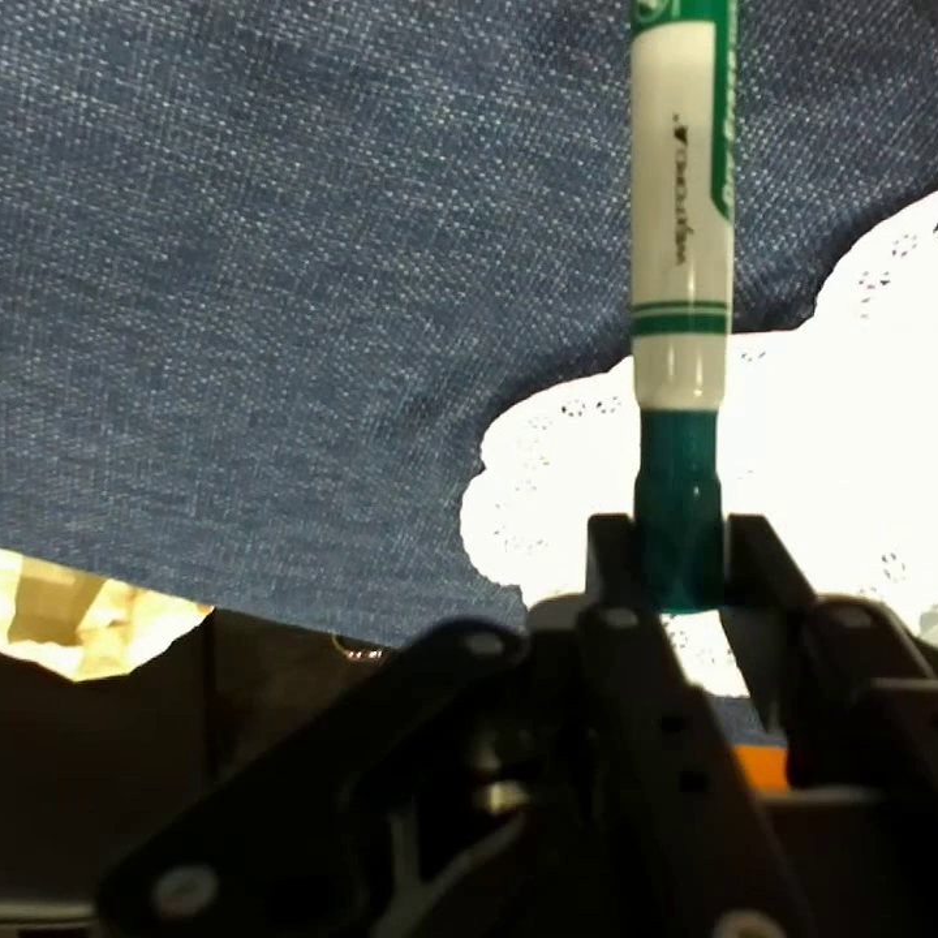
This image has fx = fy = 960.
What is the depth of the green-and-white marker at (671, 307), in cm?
16.0
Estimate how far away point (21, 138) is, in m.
0.33
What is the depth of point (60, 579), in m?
0.71
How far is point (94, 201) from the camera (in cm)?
35.1
